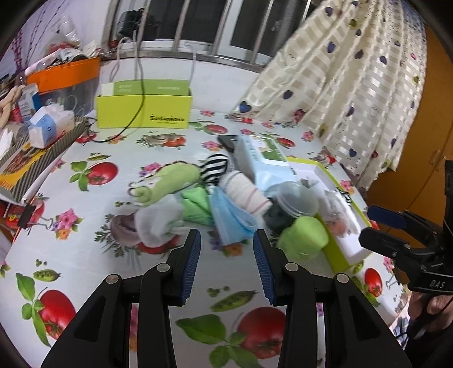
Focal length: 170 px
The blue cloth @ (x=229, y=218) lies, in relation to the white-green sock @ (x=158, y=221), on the right side of it in the image.
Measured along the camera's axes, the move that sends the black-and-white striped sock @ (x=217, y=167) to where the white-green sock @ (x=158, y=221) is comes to 0.060 m left, 0.067 m down and 0.074 m back.
